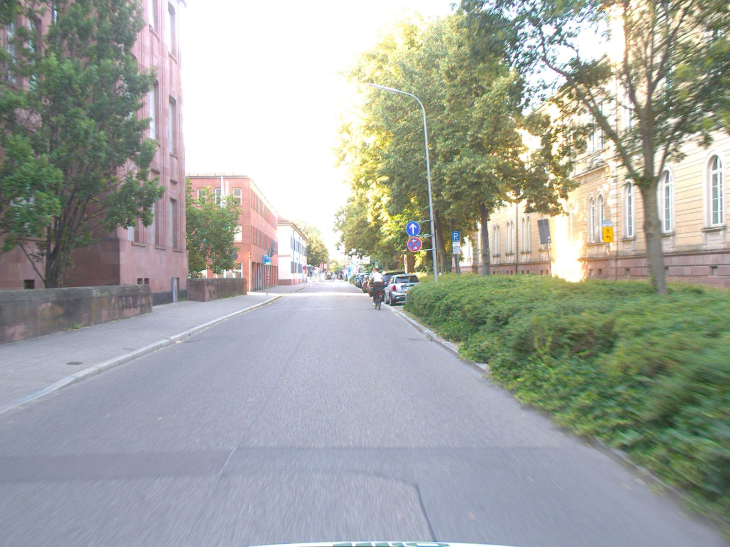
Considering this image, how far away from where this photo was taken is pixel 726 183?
1386 inches

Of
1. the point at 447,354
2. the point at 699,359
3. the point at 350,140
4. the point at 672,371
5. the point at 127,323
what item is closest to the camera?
the point at 699,359

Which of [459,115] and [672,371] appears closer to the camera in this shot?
[672,371]

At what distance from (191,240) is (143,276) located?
14.5 meters

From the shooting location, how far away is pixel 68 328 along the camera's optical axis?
18.2 m

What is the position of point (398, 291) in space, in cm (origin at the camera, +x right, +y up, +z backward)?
(161, -84, -3506)

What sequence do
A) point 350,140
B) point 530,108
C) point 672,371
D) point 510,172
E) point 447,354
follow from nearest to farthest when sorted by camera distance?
point 672,371, point 447,354, point 530,108, point 510,172, point 350,140

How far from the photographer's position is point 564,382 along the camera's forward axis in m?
8.22

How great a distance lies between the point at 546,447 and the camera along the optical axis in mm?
6701

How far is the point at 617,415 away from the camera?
6.62m

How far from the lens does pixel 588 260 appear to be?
54.9m

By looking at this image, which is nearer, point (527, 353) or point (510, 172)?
point (527, 353)

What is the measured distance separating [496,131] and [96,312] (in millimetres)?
19502

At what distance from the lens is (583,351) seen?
9559 mm

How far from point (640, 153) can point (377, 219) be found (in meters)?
51.7

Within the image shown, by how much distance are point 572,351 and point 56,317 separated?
12.8 metres

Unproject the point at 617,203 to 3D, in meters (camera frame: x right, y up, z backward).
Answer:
(16.34, 4.33, -48.00)

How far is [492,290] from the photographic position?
62.9ft

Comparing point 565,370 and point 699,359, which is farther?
point 565,370

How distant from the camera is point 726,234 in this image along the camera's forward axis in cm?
3524

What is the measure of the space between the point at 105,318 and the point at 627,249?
3534 cm

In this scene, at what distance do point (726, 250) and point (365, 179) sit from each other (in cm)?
2317

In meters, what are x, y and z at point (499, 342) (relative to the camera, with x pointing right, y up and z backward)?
(2.28, -1.11, -12.55)
